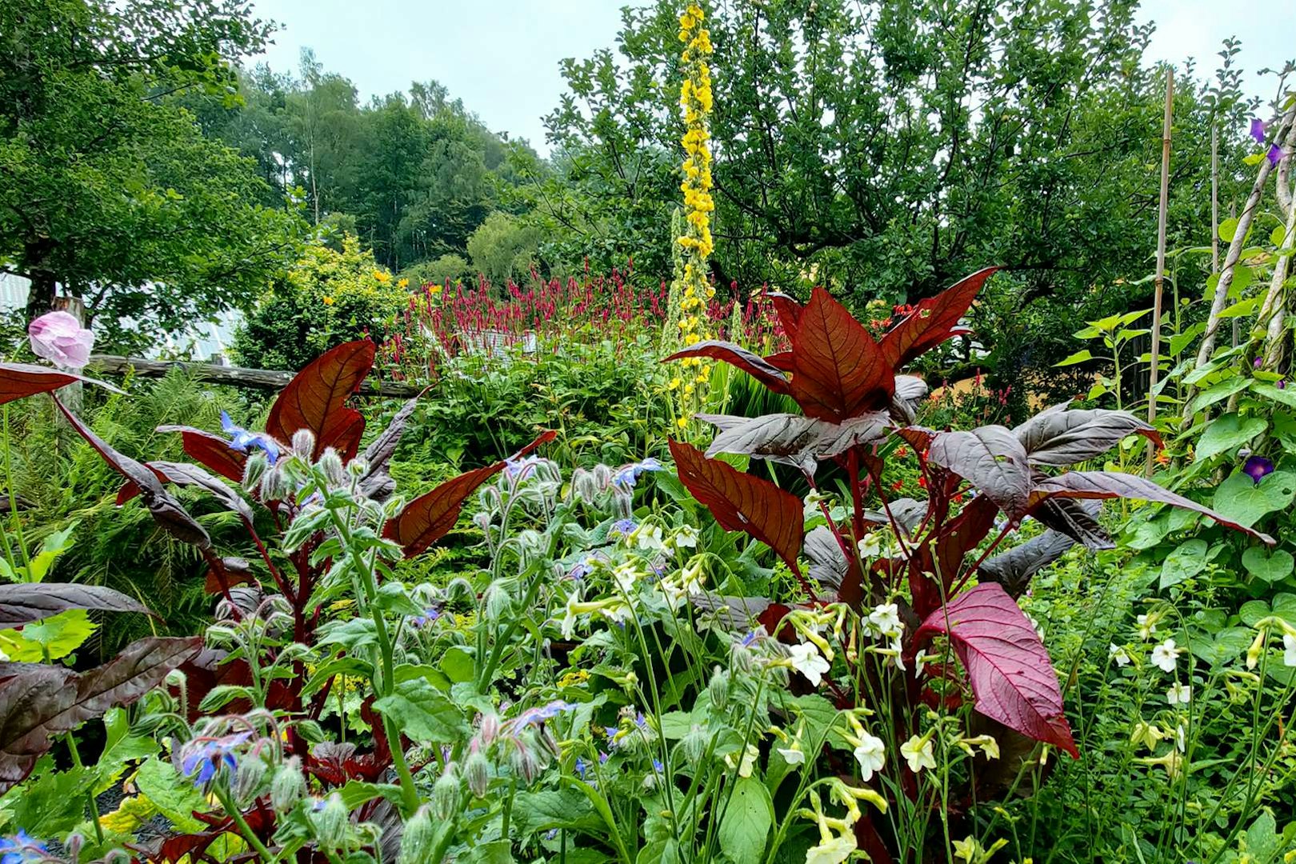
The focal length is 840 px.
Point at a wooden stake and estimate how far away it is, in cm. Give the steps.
Location: (1159, 263)
Edges: (1146, 475), (1171, 70)
Span in the image = √((1171 - 1146)² + (475 - 70)²) = 406 px
True span ≈ 76.6 cm
Depth = focal length × true span / span in the image = 840 × 76.6 / 406 = 158.5 cm
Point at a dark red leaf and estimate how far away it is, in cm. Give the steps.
Location: (1126, 490)
Edges: (1041, 480), (1274, 542)
Span in the image = √((1274 - 1041)² + (542 - 480)²) = 241 px
True span ≈ 23.8 cm
Depth = focal length × true span / span in the image = 840 × 23.8 / 241 = 83.0 cm
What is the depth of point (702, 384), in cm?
189.8
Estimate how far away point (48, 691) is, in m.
0.606
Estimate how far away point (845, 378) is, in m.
0.885
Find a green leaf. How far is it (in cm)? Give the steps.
Location: (423, 714)
Edges: (383, 697), (466, 735)
Span in the image = √((466 - 383)² + (735 - 697)²) = 91 px
True span ≈ 6.5 cm
Depth = focal length × true span / span in the image = 840 × 6.5 / 91 = 60.0 cm
